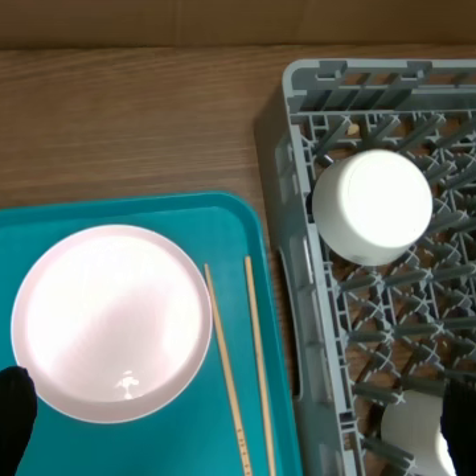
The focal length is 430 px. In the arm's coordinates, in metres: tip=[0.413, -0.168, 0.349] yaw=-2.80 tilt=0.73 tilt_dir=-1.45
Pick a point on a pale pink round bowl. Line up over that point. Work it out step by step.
Pale pink round bowl: at (111, 324)
Spot straight below the gripper: (172, 358)
Error right in the picture ≈ -0.062 m
Error up in the picture ≈ 0.033 m
Picture right, in the arm's axes = (cos(yaw), sin(yaw)) = (cos(-2.80), sin(-2.80)) = (-0.942, -0.335)
Picture up, in the arm's axes = (-sin(yaw), cos(yaw)) = (0.335, -0.942)
Move = error right · picture right + error up · picture up = -0.062 · (-0.942, -0.335) + 0.033 · (0.335, -0.942) = (0.069, -0.010) m
Target = tip + move = (0.413, -0.168) + (0.069, -0.010) = (0.482, -0.178) m
Length of the move = √(0.069² + (-0.010)²) = 0.070 m
Lined up to begin with (within 0.02 m)? 0.070 ≥ 0.02, so no
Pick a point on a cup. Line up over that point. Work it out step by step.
Cup: at (373, 197)
Spot straight below the gripper: (172, 358)
Error right in the picture ≈ 0.174 m
Error up in the picture ≈ 0.149 m
Picture right, in the arm's axes = (cos(yaw), sin(yaw)) = (cos(-2.80), sin(-2.80)) = (-0.942, -0.335)
Picture up, in the arm's axes = (-sin(yaw), cos(yaw)) = (0.335, -0.942)
Move = error right · picture right + error up · picture up = 0.174 · (-0.942, -0.335) + 0.149 · (0.335, -0.942) = (-0.114, -0.199) m
Target = tip + move = (0.413, -0.168) + (-0.114, -0.199) = (0.299, -0.367) m
Length of the move = √((-0.114)² + (-0.199)²) = 0.229 m
Lined up to begin with (within 0.02 m)? 0.229 ≥ 0.02, so no
